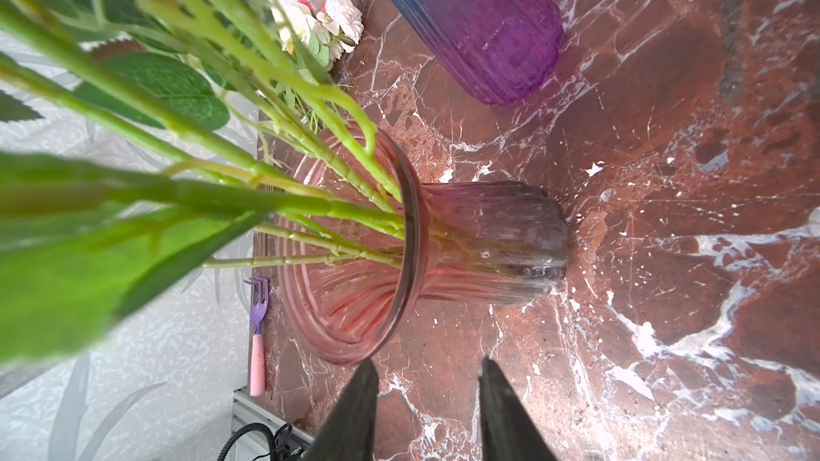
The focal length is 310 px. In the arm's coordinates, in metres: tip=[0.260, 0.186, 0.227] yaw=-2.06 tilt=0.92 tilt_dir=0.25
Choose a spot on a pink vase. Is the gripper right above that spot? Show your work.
Pink vase: at (512, 272)
Where the gripper would land: (594, 295)
Offset right in the image ≈ -0.028 m
Offset up in the image ≈ 0.021 m
Image right, in the arm's axes = (cos(yaw), sin(yaw)) = (cos(-2.06), sin(-2.06)) = (-0.470, -0.883)
Image up, in the arm's axes = (-sin(yaw), cos(yaw)) = (0.883, -0.470)
Move = offset right × image right + offset up × image up = -0.028 × (-0.470, -0.883) + 0.021 × (0.883, -0.470) = (0.032, 0.015) m
Target = tip + move = (0.260, 0.186) + (0.032, 0.015) = (0.292, 0.201) m
Distance to move = √(0.032² + 0.015²) = 0.035 m
Lined up (within 0.02 m)? 0.035 ≥ 0.02, so no
